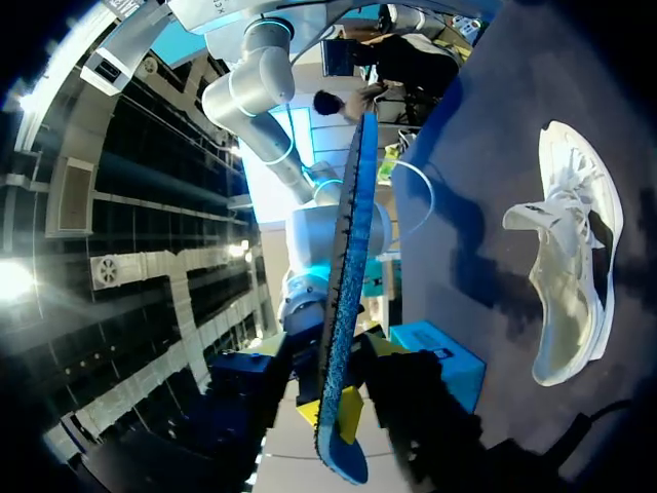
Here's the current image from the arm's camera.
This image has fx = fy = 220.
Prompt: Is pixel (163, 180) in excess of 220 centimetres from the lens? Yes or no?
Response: yes

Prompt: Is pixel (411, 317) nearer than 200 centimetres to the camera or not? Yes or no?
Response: yes

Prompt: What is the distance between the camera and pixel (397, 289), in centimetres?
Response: roughly 189.2 centimetres

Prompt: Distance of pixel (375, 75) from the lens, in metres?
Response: roughly 1.541 metres

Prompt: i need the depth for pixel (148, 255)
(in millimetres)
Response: roughly 3242 millimetres

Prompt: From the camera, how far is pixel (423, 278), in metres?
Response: roughly 0.721 metres

